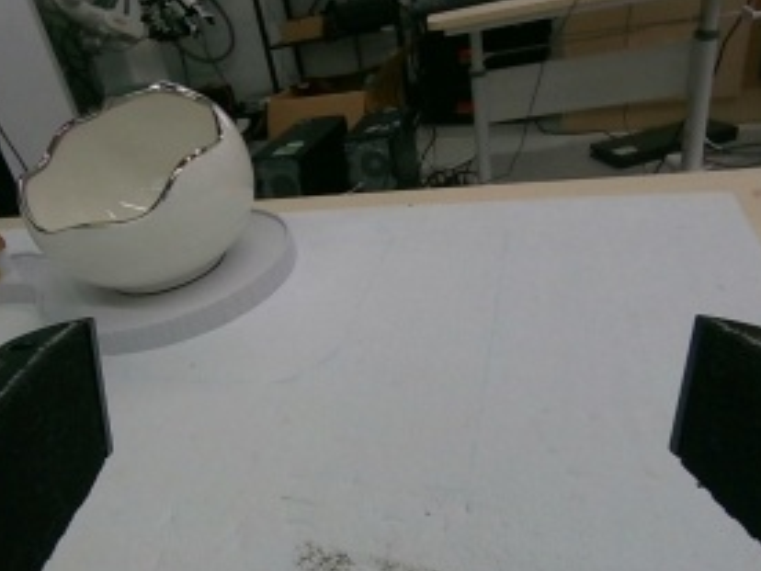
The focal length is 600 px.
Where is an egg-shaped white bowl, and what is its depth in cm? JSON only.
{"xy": [136, 188], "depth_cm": 39.8}
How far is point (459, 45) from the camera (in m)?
2.562
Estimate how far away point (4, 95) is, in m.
1.994
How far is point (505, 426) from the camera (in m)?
0.228
